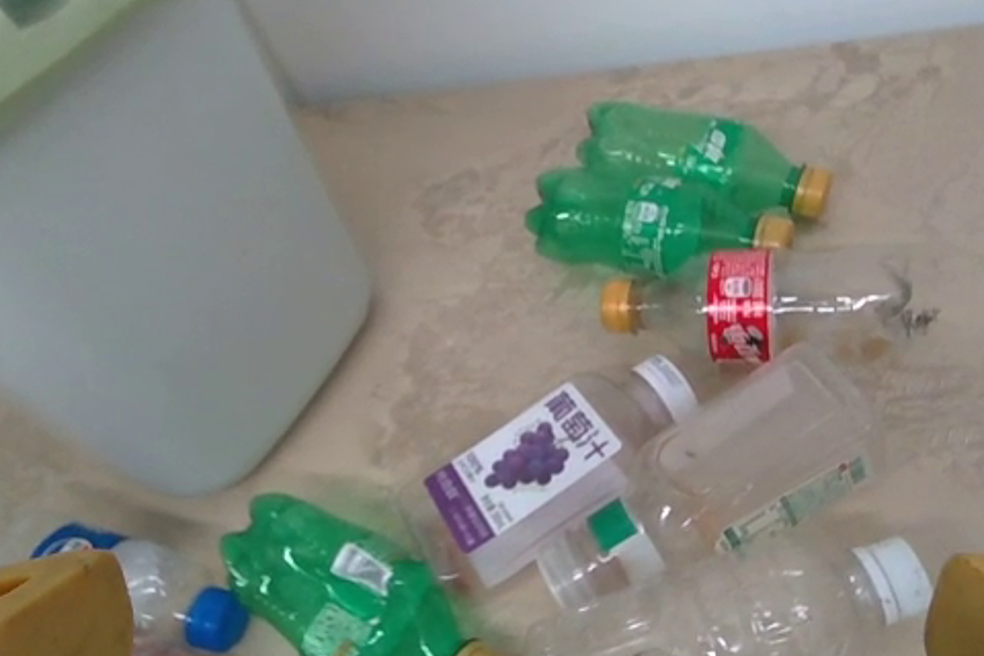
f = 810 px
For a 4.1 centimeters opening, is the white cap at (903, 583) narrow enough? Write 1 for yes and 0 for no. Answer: 1
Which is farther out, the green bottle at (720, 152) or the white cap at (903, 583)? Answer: green bottle
